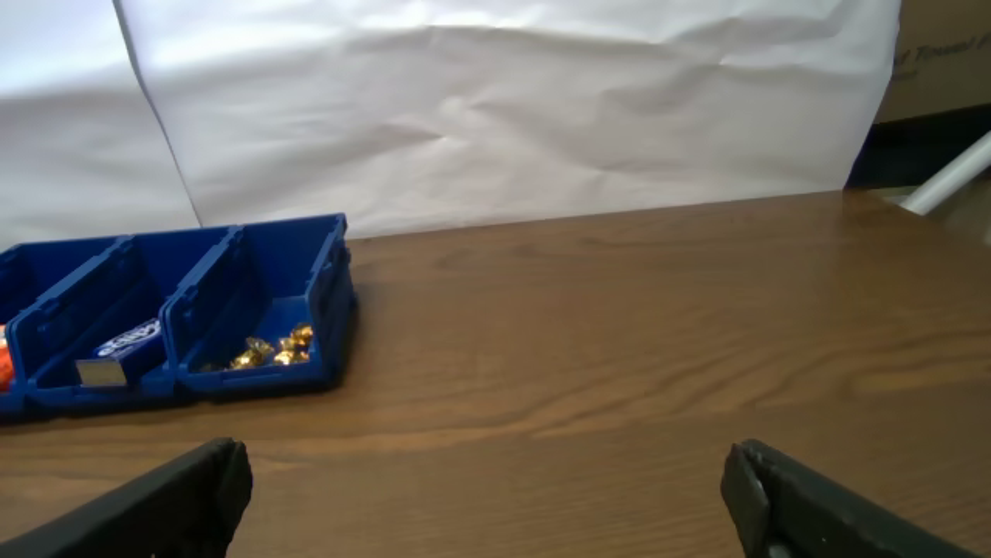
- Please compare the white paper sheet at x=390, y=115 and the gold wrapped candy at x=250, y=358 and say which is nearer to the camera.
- The gold wrapped candy is the nearer one.
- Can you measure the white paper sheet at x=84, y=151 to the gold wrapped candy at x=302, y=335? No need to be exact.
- Around 354 mm.
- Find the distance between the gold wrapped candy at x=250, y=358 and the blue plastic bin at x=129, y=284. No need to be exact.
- 146 mm or so.
